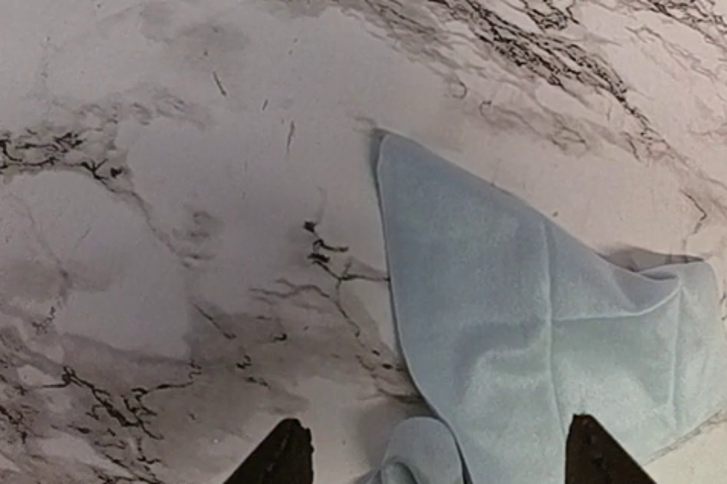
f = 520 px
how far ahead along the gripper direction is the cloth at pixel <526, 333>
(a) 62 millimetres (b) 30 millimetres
a

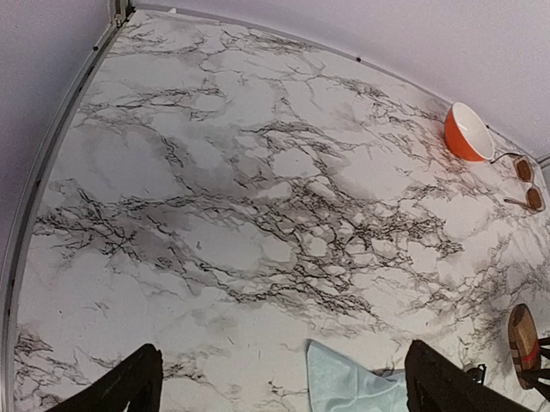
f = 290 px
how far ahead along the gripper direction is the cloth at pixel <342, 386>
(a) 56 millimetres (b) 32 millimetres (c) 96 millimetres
c

